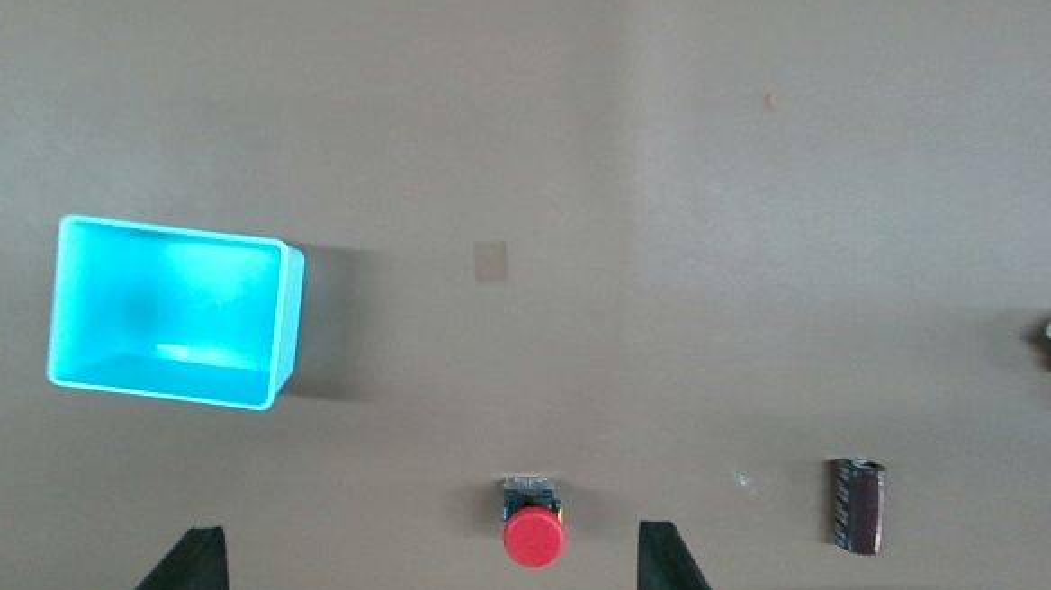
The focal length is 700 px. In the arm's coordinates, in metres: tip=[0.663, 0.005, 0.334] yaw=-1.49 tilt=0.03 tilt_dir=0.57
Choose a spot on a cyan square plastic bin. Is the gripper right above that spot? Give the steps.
Cyan square plastic bin: pixel (170, 313)
Spot straight below the gripper: (475, 336)
Offset right in the picture ≈ -0.221 m
Offset up in the picture ≈ 0.021 m
Picture right, in the arm's axes = (cos(yaw), sin(yaw)) = (cos(-1.49), sin(-1.49)) = (0.081, -0.997)
Picture up, in the arm's axes = (-sin(yaw), cos(yaw)) = (0.997, 0.081)
Move = offset right · picture right + offset up · picture up = -0.221 · (0.081, -0.997) + 0.021 · (0.997, 0.081) = (0.003, 0.222) m
New position = tip + move = (0.663, 0.005) + (0.003, 0.222) = (0.666, 0.227) m
Length of the move = √(0.003² + 0.222²) = 0.222 m
Lined up (within 0.02 m)? 0.222 ≥ 0.02, so no
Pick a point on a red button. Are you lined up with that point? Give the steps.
Red button: pixel (533, 531)
Spot straight below the gripper: (475, 336)
Offset right in the picture ≈ 0.036 m
Offset up in the picture ≈ -0.113 m
Picture right, in the arm's axes = (cos(yaw), sin(yaw)) = (cos(-1.49), sin(-1.49)) = (0.081, -0.997)
Picture up, in the arm's axes = (-sin(yaw), cos(yaw)) = (0.997, 0.081)
Move = offset right · picture right + offset up · picture up = 0.036 · (0.081, -0.997) + (-0.113) · (0.997, 0.081) = (-0.110, -0.045) m
New position = tip + move = (0.663, 0.005) + (-0.110, -0.045) = (0.553, -0.040) m
Length of the move = √((-0.110)² + (-0.045)²) = 0.119 m
Lined up (within 0.02 m)? 0.119 ≥ 0.02, so no
